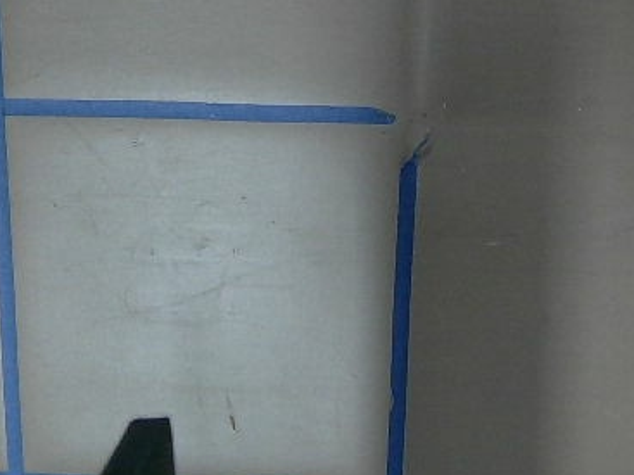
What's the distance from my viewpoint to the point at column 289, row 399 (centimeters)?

50 cm

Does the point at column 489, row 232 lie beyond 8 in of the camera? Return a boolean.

true

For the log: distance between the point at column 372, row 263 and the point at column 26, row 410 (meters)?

0.23 m

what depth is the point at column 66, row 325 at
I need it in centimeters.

49 cm

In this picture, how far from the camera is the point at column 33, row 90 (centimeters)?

46 cm

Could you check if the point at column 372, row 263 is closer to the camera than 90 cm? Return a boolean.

true

